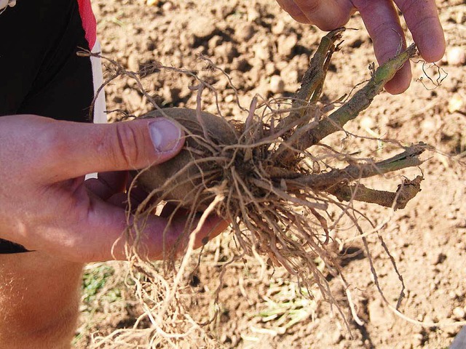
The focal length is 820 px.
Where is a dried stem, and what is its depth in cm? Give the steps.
Pixel: (348, 107)
Opposite edges: (279, 161), (415, 49)
Size in pixels = √((415 − 279)² + (161 − 49)²) = 176 px
Real size ≈ 8.2 cm
Depth = focal length × real size ÷ size in pixels = 820 × 8.2 ÷ 176 = 38.2 cm
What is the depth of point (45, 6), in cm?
41.6
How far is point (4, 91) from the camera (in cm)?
40.8
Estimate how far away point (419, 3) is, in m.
0.444
